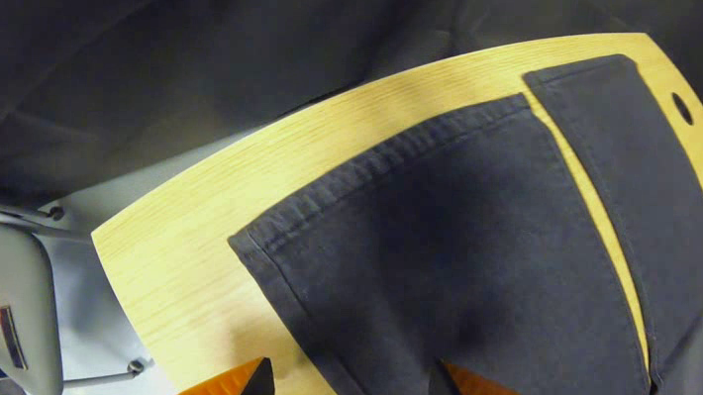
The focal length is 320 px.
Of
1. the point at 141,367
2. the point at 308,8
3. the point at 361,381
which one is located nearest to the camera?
the point at 361,381

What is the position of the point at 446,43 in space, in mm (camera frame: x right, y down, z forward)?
(244, -474, 725)

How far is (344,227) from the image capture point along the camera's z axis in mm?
185

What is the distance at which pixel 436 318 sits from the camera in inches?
6.99

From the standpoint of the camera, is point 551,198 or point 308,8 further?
point 308,8

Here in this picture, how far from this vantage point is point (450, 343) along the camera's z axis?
174 millimetres

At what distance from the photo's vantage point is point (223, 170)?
7.34 inches

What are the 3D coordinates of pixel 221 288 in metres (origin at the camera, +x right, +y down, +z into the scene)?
(-0.078, 0.060, 0.170)

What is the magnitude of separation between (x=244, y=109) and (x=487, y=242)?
0.786 m

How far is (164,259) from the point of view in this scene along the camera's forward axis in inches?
6.70

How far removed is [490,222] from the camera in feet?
0.638

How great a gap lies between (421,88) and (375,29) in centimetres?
55.8

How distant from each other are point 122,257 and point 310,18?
594 mm

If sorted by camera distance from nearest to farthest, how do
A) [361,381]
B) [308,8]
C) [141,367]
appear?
[361,381]
[308,8]
[141,367]

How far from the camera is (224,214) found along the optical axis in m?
0.180

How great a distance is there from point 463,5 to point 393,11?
180mm

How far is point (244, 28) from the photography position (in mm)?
502

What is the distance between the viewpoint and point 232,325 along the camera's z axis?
16.6 centimetres

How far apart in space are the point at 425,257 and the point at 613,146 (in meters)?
0.226

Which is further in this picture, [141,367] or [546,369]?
[141,367]

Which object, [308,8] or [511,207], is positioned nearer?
[511,207]

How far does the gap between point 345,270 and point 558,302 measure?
16.2 centimetres

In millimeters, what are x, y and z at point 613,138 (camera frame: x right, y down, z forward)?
(245, -75, 220)
